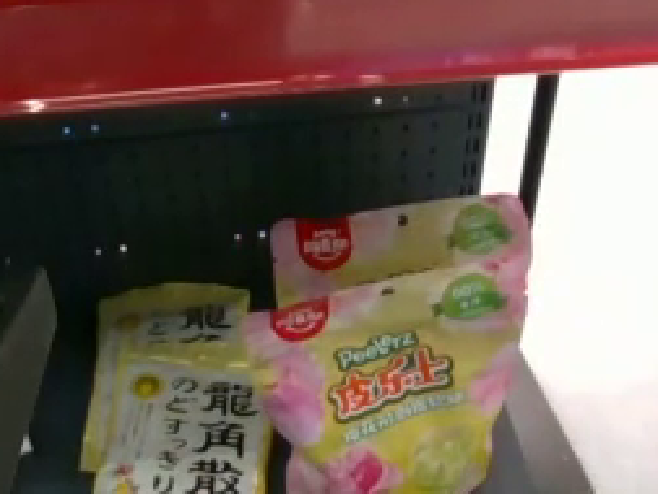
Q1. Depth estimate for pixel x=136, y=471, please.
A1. 24.0 in

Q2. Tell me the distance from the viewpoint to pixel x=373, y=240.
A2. 22.0 in

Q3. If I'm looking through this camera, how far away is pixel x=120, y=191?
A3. 29.1 in

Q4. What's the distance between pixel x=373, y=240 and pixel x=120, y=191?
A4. 10.9 in

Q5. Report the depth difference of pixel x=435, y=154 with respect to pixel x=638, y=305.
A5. -28.3 in

